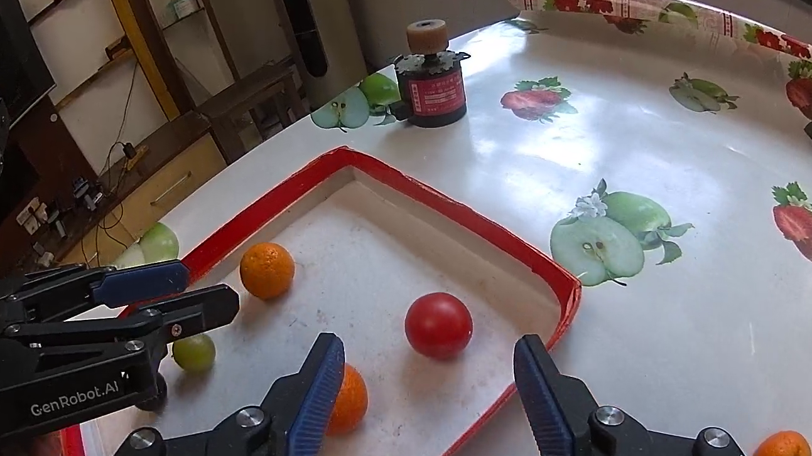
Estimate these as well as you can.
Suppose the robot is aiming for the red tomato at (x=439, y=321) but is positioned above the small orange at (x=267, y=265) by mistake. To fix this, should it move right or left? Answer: right
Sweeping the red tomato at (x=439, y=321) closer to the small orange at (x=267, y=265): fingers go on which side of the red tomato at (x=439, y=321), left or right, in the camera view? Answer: right
